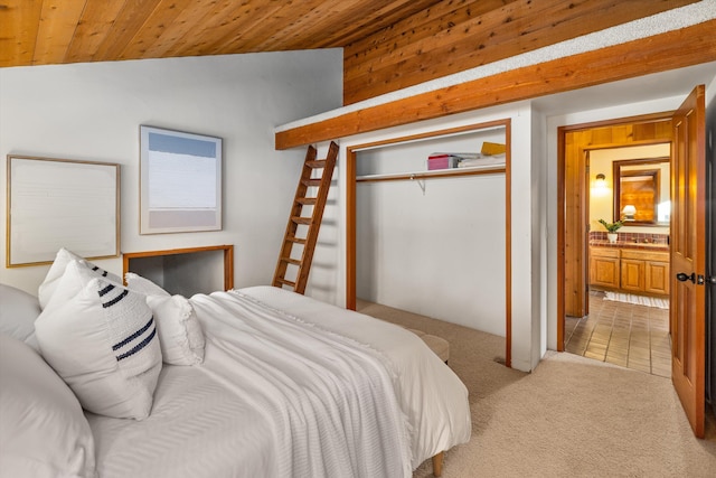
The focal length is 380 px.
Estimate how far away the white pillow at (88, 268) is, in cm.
151.4
